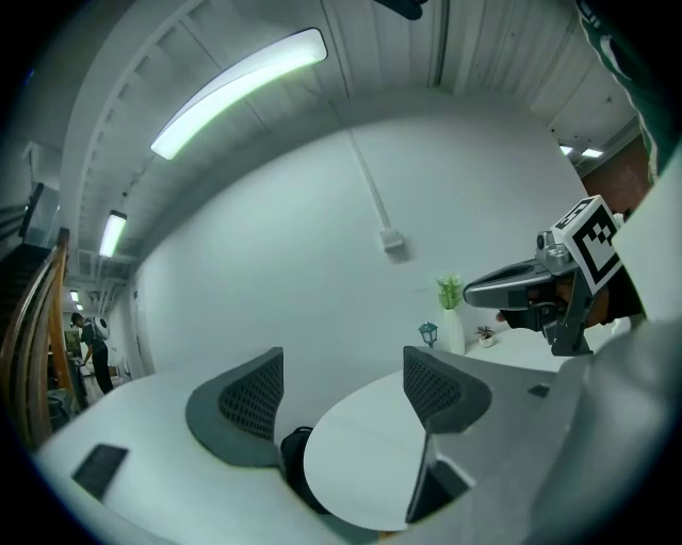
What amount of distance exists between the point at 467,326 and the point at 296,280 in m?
0.876

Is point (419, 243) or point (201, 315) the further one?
point (201, 315)

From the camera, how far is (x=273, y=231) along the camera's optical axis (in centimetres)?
89.0

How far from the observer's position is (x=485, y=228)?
2.130ft

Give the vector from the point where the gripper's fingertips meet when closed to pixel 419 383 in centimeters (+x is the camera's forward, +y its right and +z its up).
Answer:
(-4.1, 3.1, -0.5)

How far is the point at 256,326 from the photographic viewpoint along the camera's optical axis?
33.39 inches

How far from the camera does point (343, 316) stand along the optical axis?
0.753 meters

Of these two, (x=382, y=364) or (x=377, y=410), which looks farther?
(x=382, y=364)

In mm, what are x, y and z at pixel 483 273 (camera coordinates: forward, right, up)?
(635, 677, -8)

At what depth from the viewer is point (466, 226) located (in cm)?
67.4

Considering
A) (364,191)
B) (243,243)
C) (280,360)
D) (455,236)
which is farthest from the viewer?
(243,243)

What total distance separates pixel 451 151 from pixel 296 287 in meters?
1.198

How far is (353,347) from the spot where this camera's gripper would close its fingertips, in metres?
0.693

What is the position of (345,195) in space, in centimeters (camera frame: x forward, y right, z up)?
(82.0, 1.4, 41.2)

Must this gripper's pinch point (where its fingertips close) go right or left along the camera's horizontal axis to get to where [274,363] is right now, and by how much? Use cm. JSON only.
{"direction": "left", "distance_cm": 4.3}

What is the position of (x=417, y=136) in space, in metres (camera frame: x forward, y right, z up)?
(0.770, 0.456, 0.835)

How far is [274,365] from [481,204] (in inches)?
41.21

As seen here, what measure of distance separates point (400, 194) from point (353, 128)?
615 millimetres

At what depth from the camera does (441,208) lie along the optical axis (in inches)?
27.90

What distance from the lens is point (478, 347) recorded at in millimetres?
540

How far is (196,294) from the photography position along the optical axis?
999 millimetres

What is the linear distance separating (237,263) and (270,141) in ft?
3.298

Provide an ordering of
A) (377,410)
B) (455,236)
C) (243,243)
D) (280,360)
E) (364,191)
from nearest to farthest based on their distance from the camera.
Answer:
(280,360) < (377,410) < (455,236) < (364,191) < (243,243)

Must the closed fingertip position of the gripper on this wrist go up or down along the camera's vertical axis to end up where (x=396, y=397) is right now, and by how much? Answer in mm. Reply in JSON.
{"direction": "down", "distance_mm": 377}

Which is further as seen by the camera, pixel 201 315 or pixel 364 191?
pixel 201 315

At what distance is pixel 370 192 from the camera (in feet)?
2.602

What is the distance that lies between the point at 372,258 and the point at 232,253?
2.932ft
